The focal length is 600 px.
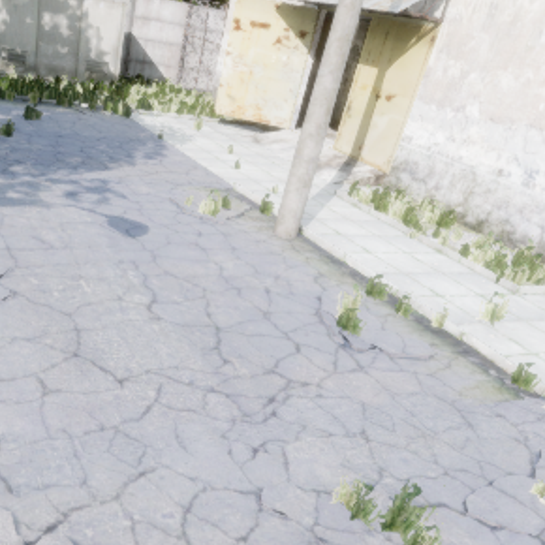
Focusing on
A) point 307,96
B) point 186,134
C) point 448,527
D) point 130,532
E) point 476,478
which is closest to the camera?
point 130,532

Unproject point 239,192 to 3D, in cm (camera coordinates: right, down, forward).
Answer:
(-92, -185, 1523)

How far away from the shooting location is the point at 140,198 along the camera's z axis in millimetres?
12949

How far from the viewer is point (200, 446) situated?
570 centimetres

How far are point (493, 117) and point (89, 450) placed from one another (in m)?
14.4

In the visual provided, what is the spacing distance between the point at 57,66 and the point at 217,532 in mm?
24540

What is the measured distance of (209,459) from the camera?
555 cm

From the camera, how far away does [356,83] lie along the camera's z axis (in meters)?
20.8

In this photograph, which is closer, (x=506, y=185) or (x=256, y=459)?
(x=256, y=459)

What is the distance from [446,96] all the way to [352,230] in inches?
225

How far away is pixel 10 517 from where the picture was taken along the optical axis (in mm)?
4121

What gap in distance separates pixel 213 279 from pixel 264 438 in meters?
4.08

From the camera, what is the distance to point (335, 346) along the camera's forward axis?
858 centimetres

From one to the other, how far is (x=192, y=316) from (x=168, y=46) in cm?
2602

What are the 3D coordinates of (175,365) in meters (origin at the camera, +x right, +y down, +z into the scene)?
(-1.17, 1.12, 6.99)

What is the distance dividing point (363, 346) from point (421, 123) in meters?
11.4

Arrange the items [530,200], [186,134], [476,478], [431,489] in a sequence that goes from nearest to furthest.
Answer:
[431,489], [476,478], [530,200], [186,134]

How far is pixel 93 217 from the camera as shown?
36.6 feet

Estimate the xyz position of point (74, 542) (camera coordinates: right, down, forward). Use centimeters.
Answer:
(-151, 207, 418)

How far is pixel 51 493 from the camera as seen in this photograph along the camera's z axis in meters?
4.56

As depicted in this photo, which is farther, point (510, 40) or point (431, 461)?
point (510, 40)

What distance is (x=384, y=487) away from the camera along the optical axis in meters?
5.91

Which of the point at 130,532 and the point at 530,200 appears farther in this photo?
the point at 530,200
